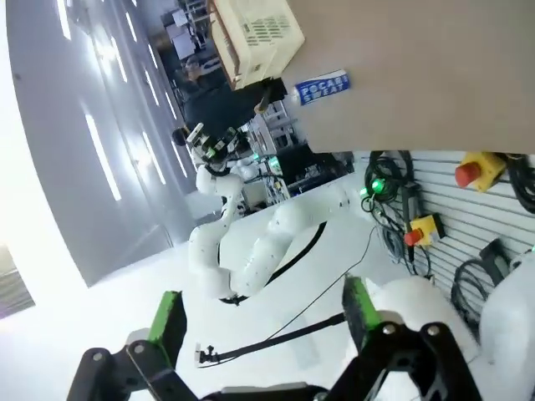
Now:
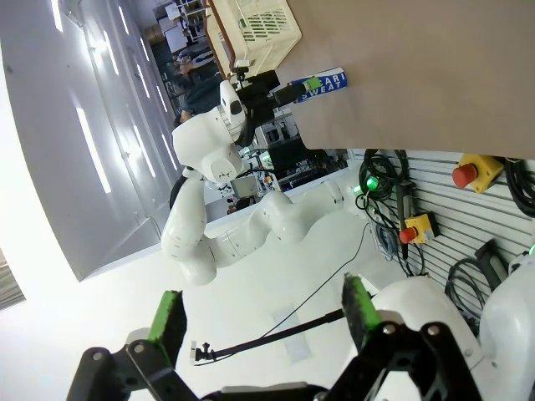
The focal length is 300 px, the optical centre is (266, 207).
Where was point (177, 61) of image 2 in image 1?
[185, 68]
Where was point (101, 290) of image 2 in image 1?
[110, 295]
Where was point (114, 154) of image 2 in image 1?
[124, 161]
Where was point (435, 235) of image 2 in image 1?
[441, 236]
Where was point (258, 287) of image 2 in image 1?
[267, 292]
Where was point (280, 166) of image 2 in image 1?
[289, 172]
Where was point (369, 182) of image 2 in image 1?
[374, 185]
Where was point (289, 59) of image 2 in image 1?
[294, 63]
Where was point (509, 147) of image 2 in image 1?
[507, 143]
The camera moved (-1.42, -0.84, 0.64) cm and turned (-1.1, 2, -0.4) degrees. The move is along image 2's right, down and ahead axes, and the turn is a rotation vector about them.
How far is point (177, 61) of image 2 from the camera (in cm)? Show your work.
Match in image 1: (185, 68)
Lens distortion: too large to triangulate
Depth ≈ 645.0 cm
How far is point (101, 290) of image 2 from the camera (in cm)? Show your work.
Match in image 1: (110, 295)
Lens distortion: too large to triangulate
Depth ≈ 207.3 cm
